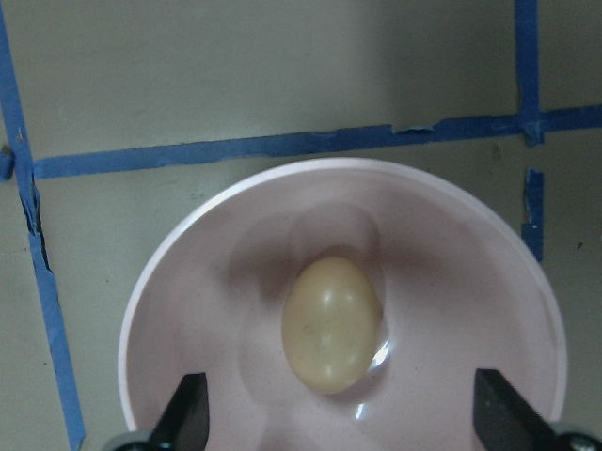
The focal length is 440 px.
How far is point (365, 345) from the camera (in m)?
0.18
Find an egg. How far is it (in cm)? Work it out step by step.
Location: (333, 310)
Opposite edges: (318, 391), (342, 258)
Span in pixels = sqrt((342 - 318)**2 + (391 - 258)**2) = 135 px
True span ~ 5.7 cm
Distance from the camera = focal length * true span / span in pixels = 440 * 5.7 / 135 = 18.6 cm
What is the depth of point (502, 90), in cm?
19.4
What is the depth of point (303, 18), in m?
0.19
